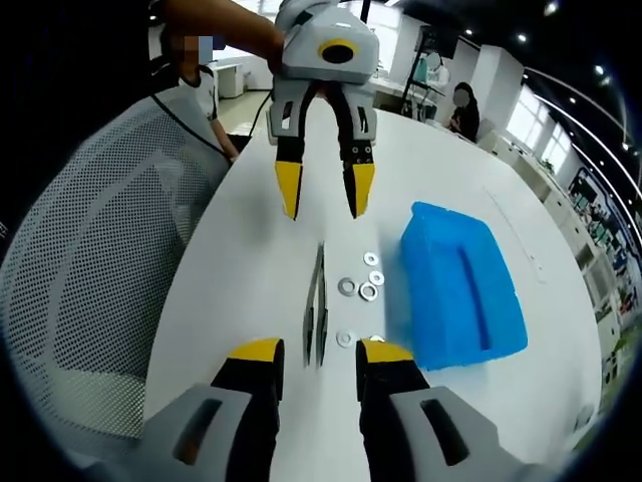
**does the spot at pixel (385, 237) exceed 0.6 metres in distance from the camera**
No

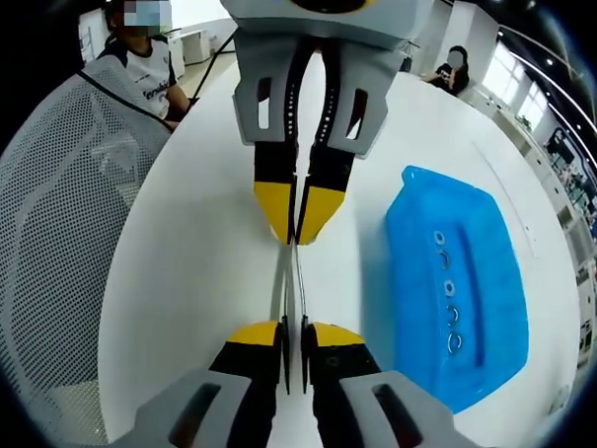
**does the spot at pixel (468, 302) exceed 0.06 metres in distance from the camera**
Yes

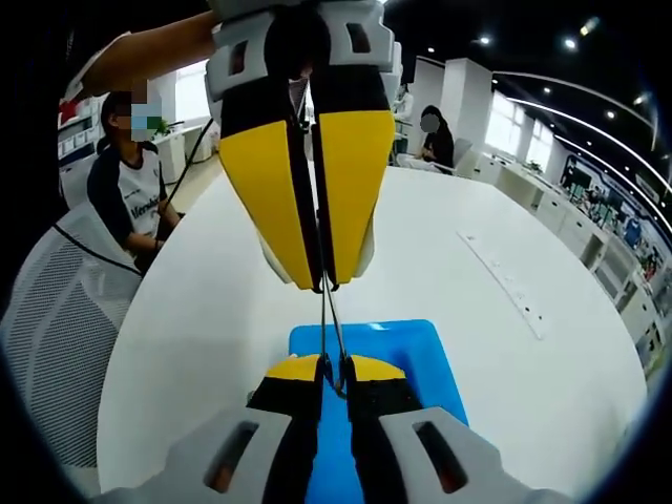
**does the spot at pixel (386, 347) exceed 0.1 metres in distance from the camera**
Yes

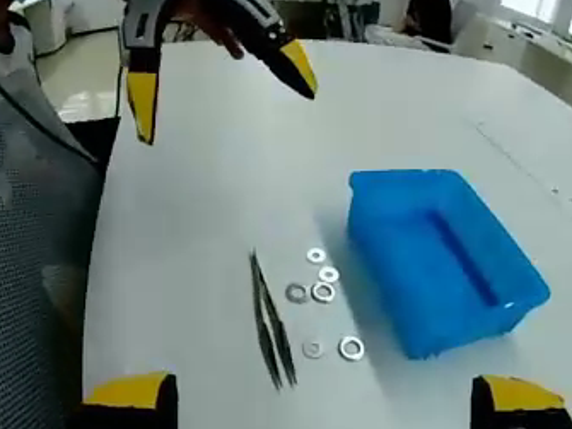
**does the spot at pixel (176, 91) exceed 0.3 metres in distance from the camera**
Yes

